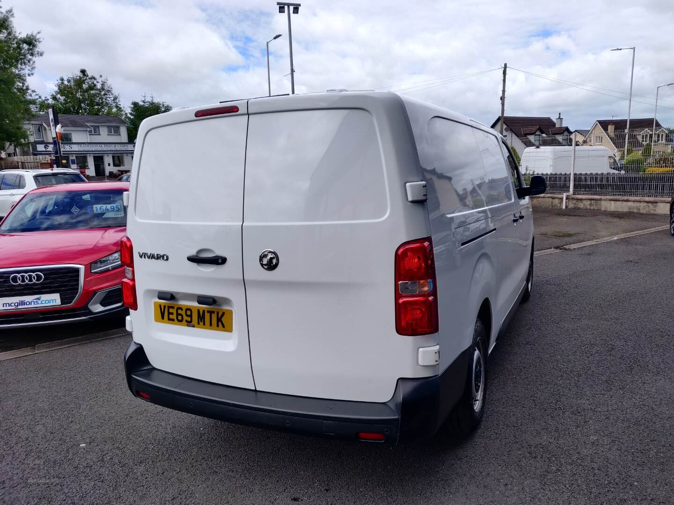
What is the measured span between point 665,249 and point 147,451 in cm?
989

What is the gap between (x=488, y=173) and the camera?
12.5 feet

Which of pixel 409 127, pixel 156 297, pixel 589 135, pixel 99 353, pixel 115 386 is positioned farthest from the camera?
pixel 589 135

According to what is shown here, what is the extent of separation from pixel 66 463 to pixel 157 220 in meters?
1.53

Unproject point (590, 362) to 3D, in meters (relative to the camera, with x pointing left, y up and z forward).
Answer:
(-2.11, -0.92, 4.46)

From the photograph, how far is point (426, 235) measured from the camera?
238 centimetres

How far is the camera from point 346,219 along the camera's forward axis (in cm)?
240

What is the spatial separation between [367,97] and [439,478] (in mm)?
1985

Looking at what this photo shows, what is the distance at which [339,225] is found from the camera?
2.40 m

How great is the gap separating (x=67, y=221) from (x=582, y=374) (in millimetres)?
5753

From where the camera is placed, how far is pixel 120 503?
2705 mm

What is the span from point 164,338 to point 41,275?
2868 millimetres

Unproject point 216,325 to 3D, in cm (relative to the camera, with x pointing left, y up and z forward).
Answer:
(63, -38, 277)

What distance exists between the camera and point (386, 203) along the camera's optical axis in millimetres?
2346

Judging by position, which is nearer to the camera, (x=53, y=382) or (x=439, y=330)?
(x=439, y=330)

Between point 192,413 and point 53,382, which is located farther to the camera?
point 53,382

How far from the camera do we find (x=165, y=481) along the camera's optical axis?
2.89 meters

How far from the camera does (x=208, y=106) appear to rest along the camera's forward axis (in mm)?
2758

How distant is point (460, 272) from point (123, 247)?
1955mm

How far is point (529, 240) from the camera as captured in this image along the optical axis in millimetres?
5676

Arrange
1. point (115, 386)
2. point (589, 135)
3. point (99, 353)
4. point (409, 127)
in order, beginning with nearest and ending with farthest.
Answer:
point (409, 127), point (115, 386), point (99, 353), point (589, 135)

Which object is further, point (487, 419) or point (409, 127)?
point (487, 419)

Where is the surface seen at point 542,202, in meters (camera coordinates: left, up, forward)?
(-7.31, 1.79, 19.06)
